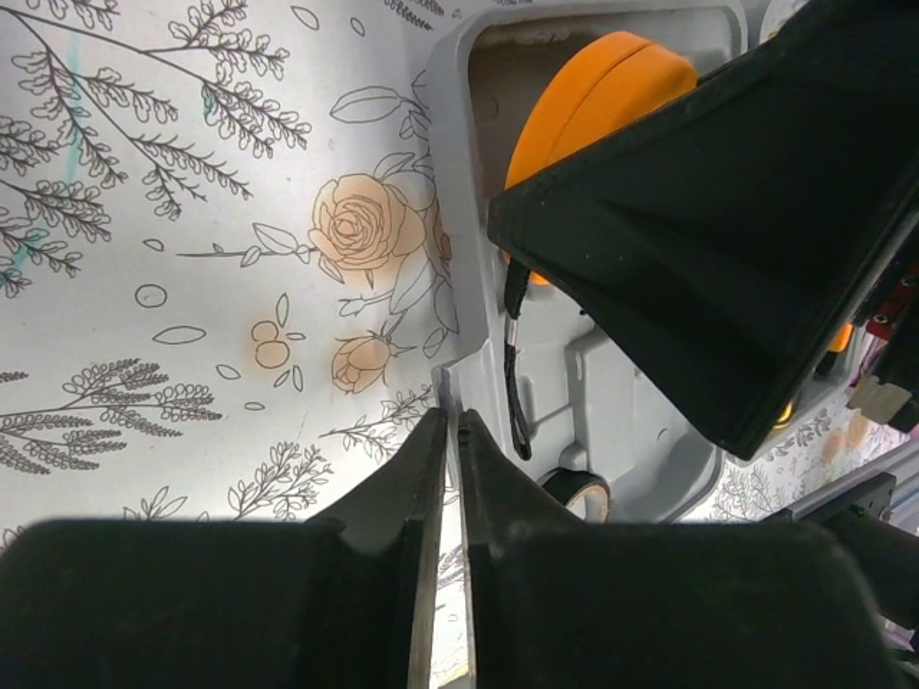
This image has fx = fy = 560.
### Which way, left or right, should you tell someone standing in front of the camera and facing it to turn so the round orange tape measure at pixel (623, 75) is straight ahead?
left

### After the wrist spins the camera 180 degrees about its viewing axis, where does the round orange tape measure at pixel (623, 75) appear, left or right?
left

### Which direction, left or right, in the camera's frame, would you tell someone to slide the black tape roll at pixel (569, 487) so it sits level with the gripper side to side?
left

